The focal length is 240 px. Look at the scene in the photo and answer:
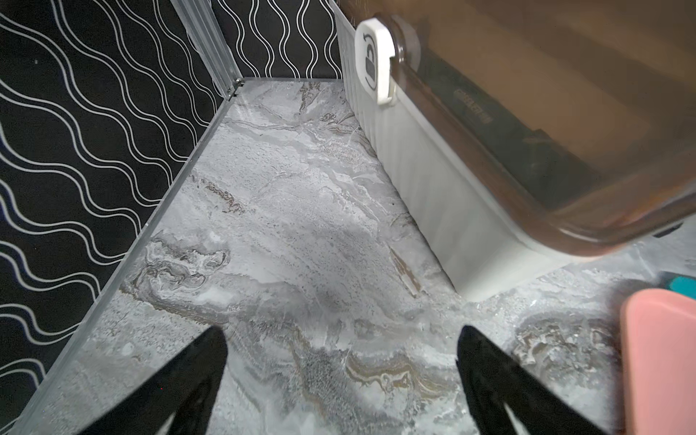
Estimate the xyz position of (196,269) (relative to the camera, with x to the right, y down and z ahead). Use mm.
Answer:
(-154, 62, 256)

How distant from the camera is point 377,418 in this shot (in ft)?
0.588

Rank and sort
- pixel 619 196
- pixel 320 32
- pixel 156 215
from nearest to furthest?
pixel 619 196 → pixel 156 215 → pixel 320 32

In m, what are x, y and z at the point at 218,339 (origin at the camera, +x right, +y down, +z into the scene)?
(-0.048, 0.048, 0.093)

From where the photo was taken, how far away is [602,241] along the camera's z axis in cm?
9.4

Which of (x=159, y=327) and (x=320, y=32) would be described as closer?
(x=159, y=327)

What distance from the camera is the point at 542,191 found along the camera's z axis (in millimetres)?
100

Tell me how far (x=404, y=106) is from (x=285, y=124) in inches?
9.56

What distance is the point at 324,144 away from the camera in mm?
337

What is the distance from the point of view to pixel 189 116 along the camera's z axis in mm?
374

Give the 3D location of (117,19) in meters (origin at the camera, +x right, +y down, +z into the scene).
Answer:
(-0.255, -0.197, 0.274)

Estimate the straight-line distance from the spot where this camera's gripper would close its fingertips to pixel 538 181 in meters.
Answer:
0.101

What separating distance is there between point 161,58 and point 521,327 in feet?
1.652

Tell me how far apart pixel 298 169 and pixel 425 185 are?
177mm

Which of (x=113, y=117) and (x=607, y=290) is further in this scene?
(x=113, y=117)

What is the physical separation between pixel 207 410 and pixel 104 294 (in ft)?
0.869

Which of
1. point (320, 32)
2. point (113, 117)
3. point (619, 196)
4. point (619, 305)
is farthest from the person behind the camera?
point (320, 32)

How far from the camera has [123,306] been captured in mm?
244

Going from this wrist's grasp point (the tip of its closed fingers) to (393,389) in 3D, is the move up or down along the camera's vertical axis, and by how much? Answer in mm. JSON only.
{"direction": "down", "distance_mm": 82}

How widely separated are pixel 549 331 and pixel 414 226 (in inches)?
5.26

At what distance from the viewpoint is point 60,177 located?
23.4cm

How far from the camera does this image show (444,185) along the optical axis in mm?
162

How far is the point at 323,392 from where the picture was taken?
7.47 inches

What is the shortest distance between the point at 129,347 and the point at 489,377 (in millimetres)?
289

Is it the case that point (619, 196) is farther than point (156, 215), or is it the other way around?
point (156, 215)

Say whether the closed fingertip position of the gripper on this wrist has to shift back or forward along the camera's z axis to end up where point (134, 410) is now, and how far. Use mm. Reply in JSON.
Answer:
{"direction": "back", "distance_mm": 35}

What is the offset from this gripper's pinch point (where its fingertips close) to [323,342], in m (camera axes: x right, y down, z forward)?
(-0.017, 0.059, 0.113)
